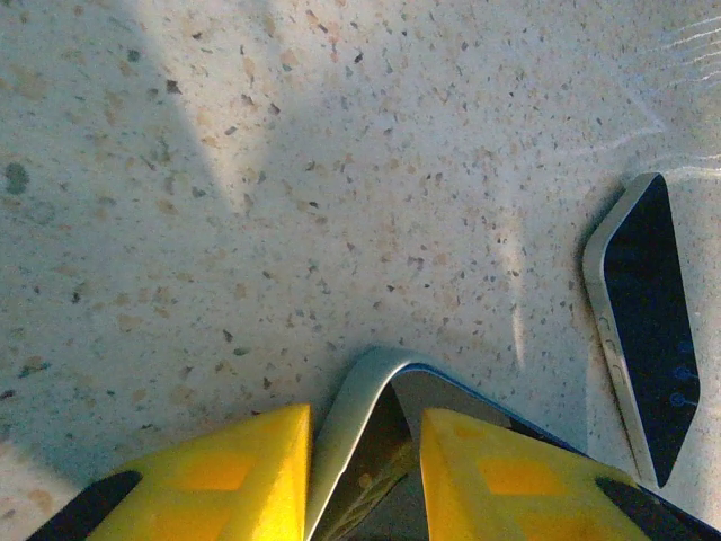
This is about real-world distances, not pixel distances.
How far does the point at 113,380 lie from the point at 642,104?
0.786 ft

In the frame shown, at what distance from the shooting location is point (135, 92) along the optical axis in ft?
0.250

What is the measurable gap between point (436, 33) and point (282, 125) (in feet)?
0.190

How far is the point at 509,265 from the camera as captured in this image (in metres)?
0.144

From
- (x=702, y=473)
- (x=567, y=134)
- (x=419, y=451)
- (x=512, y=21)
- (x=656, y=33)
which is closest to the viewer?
(x=419, y=451)

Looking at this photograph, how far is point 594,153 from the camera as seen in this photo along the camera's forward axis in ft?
0.583

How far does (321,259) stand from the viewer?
101 mm

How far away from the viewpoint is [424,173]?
119 millimetres

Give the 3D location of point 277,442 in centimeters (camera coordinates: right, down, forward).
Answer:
(-1.4, 2.9, 7.4)

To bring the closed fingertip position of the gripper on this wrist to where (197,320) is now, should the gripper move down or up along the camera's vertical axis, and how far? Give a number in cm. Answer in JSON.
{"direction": "up", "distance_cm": 2.4}

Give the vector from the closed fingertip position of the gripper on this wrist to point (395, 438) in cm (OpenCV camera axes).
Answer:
(0.7, 0.4, 0.6)

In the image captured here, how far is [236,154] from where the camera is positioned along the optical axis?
0.088 metres

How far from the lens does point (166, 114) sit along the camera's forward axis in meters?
0.079

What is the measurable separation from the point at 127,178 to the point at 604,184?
181 mm

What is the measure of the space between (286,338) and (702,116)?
0.953ft

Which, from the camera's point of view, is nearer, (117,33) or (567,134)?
(117,33)

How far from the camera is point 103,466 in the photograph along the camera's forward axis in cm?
7.5

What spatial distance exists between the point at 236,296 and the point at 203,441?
1.10 inches

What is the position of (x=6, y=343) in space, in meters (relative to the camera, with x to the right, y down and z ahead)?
(-0.055, 0.011, 0.067)

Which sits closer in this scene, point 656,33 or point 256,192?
point 256,192

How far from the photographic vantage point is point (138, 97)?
0.077 meters

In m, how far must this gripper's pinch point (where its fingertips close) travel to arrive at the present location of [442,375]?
0.024

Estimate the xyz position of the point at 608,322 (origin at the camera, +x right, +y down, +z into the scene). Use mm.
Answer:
(99, 21, 173)

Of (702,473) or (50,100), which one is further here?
(702,473)

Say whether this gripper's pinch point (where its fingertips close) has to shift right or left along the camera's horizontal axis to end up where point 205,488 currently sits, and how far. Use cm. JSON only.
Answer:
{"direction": "left", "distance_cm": 2.4}

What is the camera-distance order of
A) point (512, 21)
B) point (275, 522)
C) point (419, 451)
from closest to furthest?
point (275, 522)
point (419, 451)
point (512, 21)

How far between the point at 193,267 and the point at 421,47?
0.084 m
